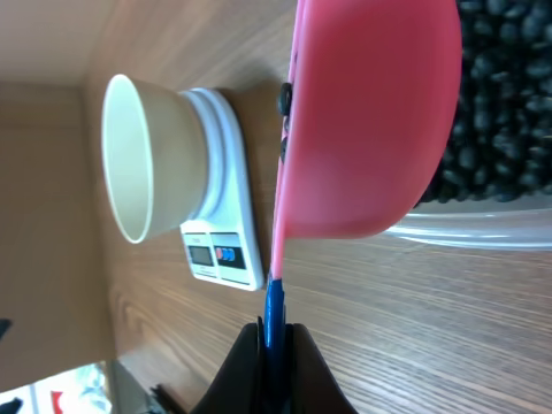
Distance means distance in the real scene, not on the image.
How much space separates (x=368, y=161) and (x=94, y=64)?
946mm

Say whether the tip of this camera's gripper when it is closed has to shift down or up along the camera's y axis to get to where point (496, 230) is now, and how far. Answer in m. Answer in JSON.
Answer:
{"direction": "up", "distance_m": 0.022}

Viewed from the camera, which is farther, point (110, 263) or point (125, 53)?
point (110, 263)

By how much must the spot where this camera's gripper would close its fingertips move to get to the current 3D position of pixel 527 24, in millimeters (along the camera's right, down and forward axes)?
(97, -105, 48)

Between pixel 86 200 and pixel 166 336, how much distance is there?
0.559 meters

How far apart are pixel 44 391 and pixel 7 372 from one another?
4.157ft

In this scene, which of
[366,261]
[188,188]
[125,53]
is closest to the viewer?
[366,261]

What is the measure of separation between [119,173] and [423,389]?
38.3 centimetres

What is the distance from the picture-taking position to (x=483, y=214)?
0.196m

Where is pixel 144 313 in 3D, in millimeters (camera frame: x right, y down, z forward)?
(-273, 221, 773)

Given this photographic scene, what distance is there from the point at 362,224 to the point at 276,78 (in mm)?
258

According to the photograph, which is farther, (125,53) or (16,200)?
(16,200)

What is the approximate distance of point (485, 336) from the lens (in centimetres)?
20.5

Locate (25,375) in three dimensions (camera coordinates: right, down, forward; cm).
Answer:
(-64.4, 43.4, 95.2)

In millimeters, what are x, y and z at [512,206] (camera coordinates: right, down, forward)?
(118, 0, 185)

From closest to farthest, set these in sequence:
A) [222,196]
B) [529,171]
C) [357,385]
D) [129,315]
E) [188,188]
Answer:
[529,171] → [357,385] → [188,188] → [222,196] → [129,315]

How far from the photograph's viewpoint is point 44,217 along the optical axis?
0.987 meters

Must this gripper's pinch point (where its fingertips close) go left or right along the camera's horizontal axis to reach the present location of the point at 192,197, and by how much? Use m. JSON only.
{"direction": "left", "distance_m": 0.080}

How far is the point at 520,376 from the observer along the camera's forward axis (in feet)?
0.634

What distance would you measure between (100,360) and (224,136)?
964mm

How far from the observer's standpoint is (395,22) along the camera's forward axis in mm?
81

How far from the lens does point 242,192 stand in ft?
1.196

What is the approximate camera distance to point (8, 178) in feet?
3.106

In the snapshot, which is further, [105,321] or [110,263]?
[105,321]

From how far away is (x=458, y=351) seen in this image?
0.220 metres

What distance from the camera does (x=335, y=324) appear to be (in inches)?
12.01

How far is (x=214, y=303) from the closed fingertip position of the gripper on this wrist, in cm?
41.0
